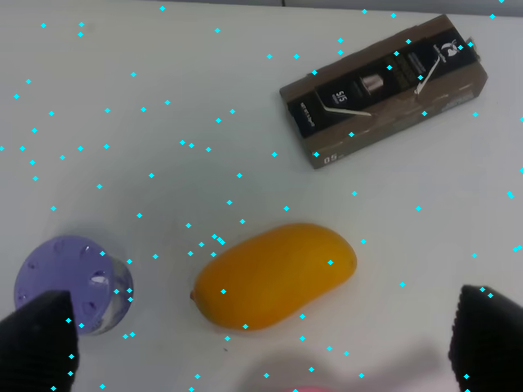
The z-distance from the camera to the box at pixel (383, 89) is 38 cm.
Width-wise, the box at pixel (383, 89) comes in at 7 cm.
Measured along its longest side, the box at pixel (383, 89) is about 15 cm.
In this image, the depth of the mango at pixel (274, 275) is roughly 34 cm.
